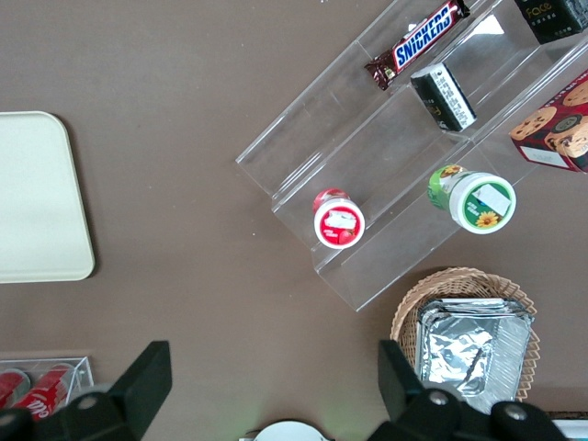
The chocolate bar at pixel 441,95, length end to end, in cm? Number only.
7.9
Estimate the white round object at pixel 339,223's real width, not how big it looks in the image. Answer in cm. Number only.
5.4
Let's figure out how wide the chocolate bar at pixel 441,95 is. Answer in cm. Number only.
4.2
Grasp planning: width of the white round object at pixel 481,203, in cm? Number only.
5.7
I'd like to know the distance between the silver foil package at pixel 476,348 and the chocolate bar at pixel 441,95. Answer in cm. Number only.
42.1
